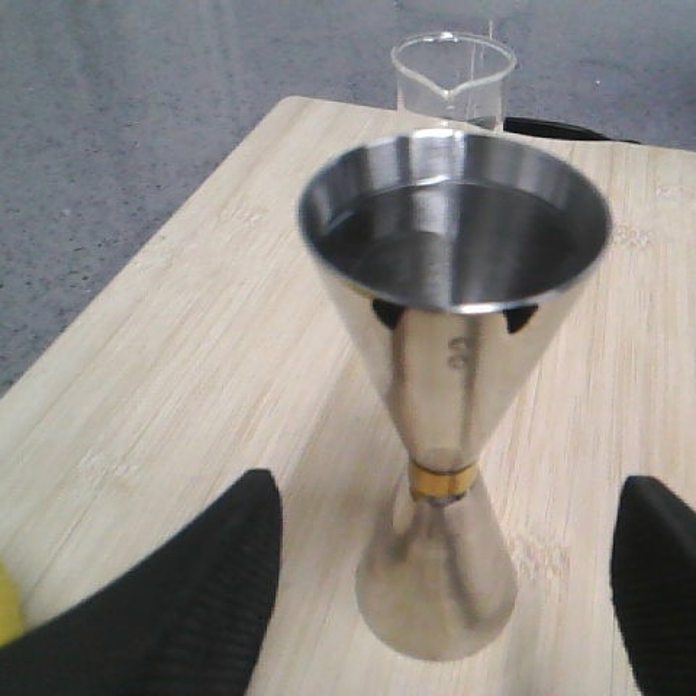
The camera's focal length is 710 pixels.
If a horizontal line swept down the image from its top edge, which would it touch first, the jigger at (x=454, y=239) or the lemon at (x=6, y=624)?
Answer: The jigger.
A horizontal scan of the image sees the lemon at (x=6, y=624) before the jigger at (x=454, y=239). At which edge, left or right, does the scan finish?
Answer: Right.
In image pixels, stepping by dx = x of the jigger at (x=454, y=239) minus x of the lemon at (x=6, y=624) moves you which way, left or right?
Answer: Right.
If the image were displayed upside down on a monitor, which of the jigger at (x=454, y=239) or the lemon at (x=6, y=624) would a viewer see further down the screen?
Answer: The jigger.
